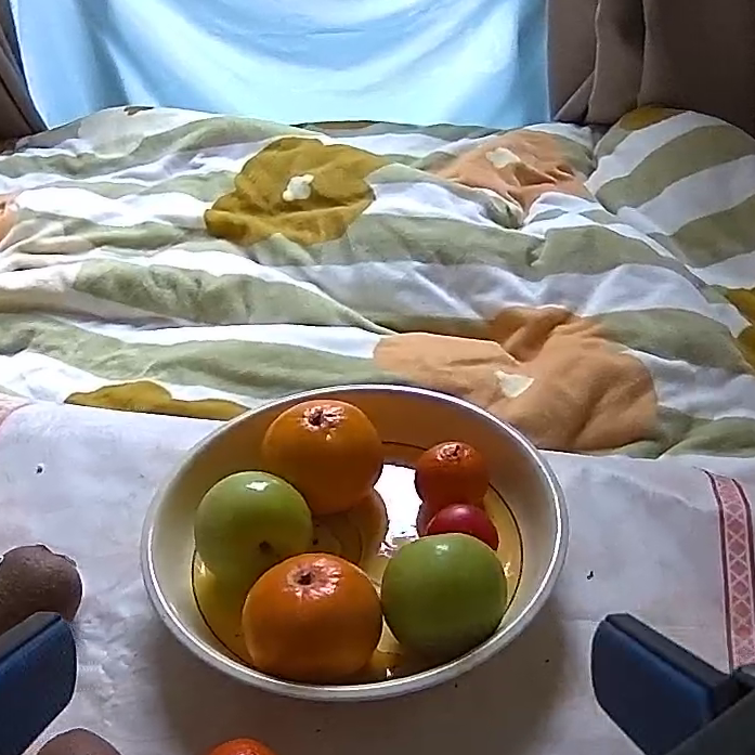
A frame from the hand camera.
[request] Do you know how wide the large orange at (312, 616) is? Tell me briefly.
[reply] Just about 5.7 cm.
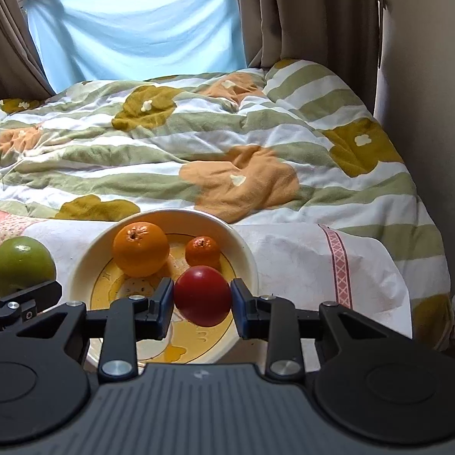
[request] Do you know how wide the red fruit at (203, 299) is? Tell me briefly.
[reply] Just about 3.0 cm.
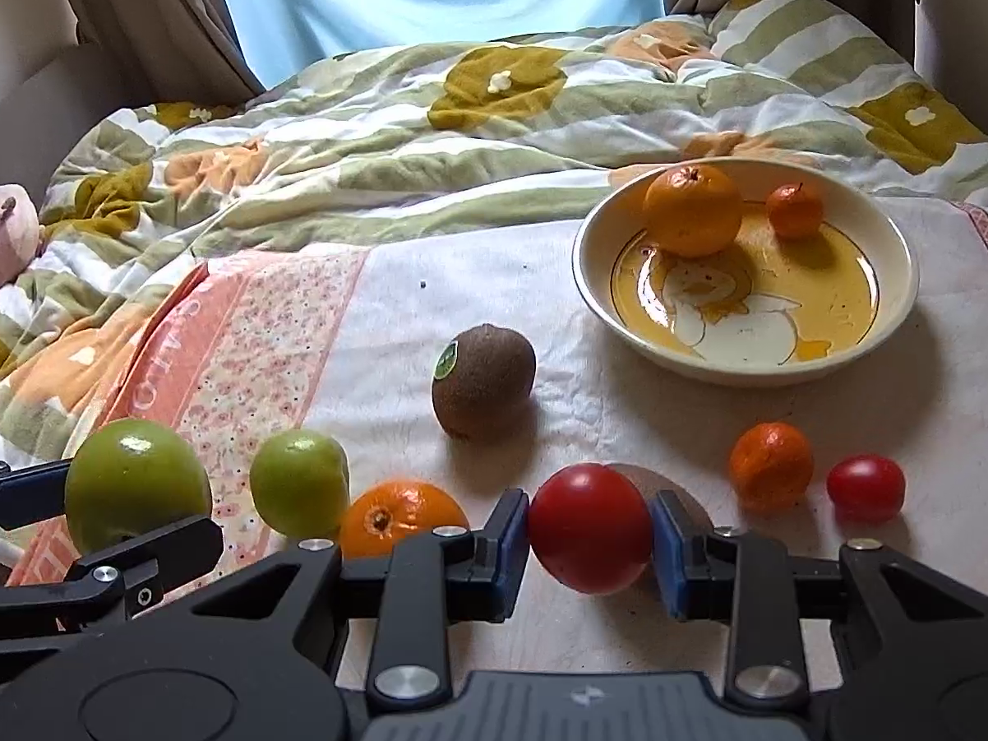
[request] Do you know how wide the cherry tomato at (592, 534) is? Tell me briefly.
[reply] Just about 2.7 cm.
